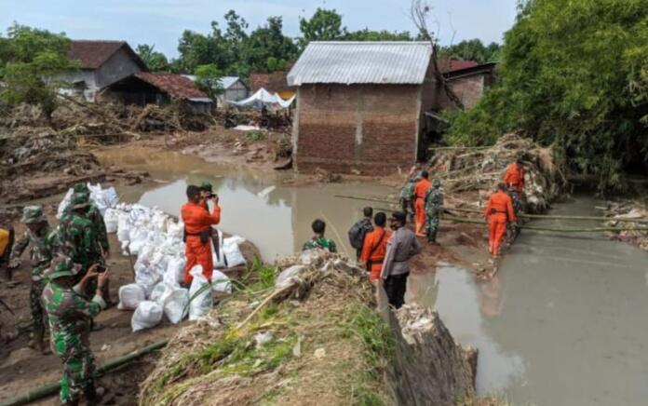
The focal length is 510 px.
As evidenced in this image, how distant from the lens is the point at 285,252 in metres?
9.56

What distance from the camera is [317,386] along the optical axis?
101 inches

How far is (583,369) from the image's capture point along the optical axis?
18.3ft

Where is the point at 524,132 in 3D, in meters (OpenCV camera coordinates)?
(5.92, -2.07, 15.11)

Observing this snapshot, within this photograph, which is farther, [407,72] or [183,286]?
[407,72]

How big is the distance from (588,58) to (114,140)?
2083cm

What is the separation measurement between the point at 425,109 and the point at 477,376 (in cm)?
1321

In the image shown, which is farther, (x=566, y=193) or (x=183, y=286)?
(x=566, y=193)

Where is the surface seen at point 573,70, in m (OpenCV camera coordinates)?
(6.12, -3.25, 12.54)

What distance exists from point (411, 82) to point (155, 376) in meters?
14.3

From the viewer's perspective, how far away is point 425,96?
1720 centimetres

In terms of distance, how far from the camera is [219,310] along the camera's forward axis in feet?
11.9

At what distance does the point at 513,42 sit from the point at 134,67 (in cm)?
2882

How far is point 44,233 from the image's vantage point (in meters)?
5.61

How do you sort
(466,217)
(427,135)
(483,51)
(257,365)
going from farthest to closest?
1. (483,51)
2. (427,135)
3. (466,217)
4. (257,365)

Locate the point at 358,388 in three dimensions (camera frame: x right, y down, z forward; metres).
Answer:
(0.18, 0.94, 2.58)

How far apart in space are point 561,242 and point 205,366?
8897 millimetres

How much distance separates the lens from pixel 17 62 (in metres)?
22.8

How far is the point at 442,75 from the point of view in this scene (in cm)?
2123

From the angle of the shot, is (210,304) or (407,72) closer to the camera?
(210,304)

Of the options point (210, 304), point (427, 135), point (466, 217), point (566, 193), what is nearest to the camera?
point (210, 304)

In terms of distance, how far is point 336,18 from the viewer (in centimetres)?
4966

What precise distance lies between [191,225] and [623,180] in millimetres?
11760
